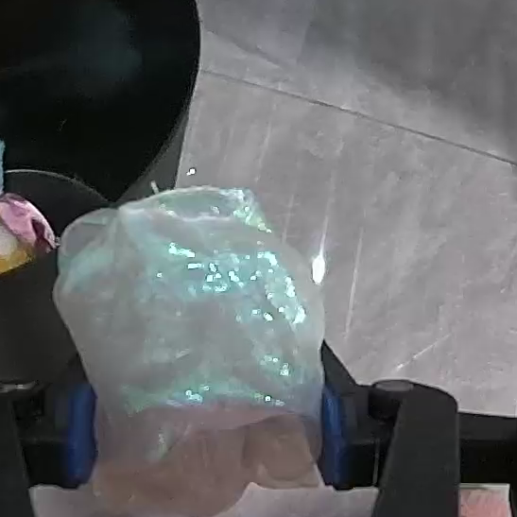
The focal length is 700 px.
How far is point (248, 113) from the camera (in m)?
0.58
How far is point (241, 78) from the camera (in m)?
0.60
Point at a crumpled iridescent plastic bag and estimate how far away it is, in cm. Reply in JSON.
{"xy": [196, 311], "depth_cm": 11.6}
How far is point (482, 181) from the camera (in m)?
0.58
